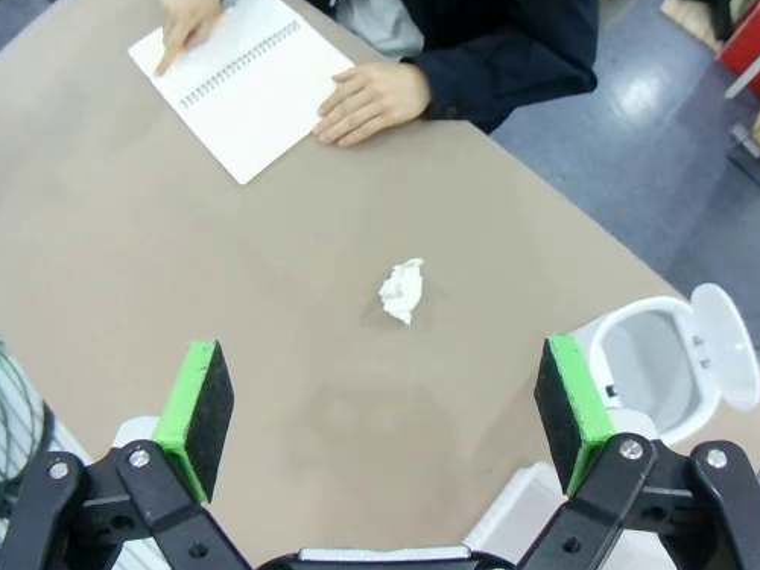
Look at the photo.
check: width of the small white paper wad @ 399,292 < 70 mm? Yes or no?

Yes.

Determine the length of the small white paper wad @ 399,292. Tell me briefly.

Judging from the image, the small white paper wad @ 399,292 is about 65 mm long.

